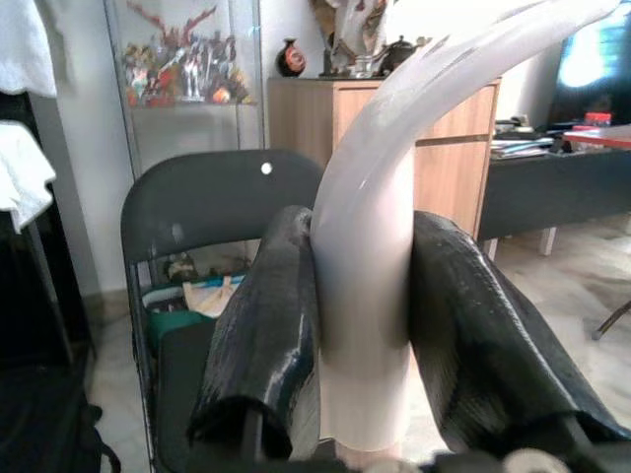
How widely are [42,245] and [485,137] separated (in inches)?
49.55

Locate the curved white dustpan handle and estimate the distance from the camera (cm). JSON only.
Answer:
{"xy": [370, 247], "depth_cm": 7.1}

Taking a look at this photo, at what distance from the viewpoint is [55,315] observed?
0.936 metres

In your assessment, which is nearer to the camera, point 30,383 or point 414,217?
point 414,217

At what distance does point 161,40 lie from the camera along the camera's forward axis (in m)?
1.203

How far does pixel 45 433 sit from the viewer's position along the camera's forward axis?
0.790m

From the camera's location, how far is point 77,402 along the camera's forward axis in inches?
33.37

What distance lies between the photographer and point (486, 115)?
1201mm

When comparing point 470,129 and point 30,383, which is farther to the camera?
point 470,129

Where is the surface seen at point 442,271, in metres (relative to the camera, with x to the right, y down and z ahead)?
(0.022, 0.007, 0.069)

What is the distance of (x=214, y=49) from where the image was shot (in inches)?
46.85

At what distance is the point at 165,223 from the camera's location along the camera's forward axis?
71.6cm

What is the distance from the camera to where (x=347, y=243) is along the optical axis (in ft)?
0.233

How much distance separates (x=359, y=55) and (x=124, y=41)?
28.43 inches

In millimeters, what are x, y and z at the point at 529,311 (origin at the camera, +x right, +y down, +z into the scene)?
(32, 12, 61)

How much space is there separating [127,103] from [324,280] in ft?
3.696

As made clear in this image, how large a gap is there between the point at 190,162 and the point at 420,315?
739 millimetres

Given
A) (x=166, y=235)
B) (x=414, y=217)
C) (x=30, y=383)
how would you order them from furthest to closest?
(x=30, y=383) → (x=166, y=235) → (x=414, y=217)
